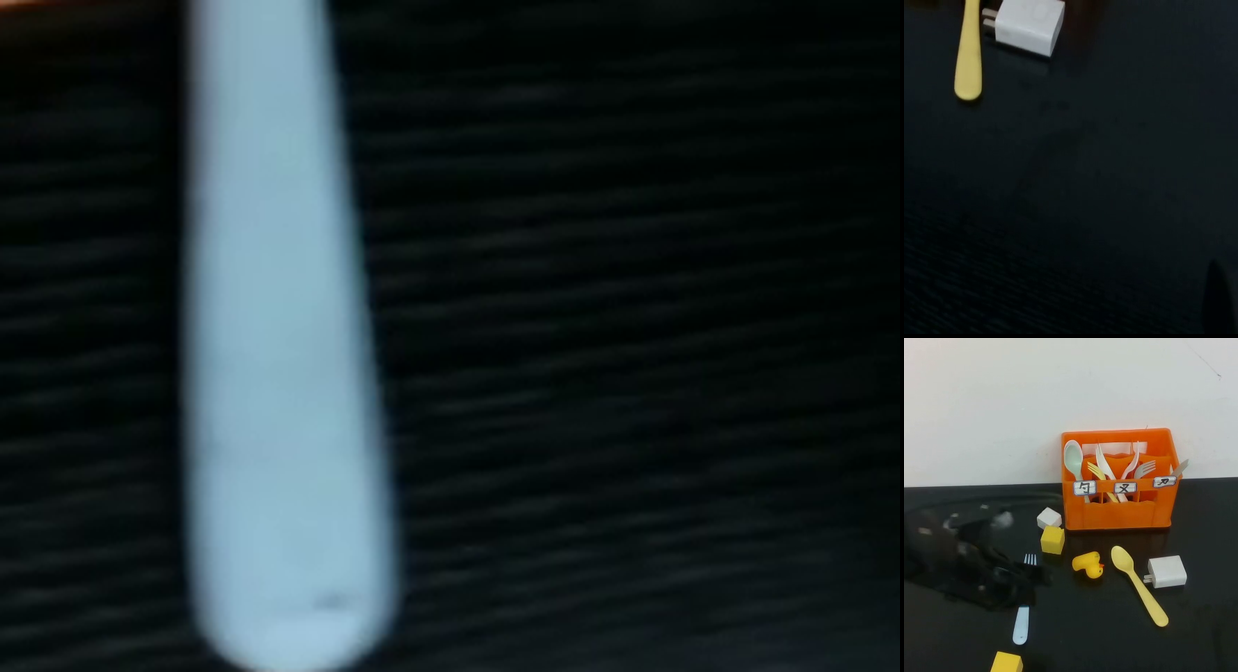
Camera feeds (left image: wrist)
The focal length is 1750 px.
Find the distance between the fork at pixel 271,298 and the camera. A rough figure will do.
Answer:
22 centimeters.
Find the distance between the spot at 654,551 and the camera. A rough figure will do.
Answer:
24 centimeters.
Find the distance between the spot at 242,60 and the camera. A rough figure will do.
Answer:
22 centimeters.
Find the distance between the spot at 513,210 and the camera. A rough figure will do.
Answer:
23 centimeters.
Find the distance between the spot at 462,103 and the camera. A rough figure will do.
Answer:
23 centimeters.
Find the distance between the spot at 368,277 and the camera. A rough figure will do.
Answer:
23 centimeters.
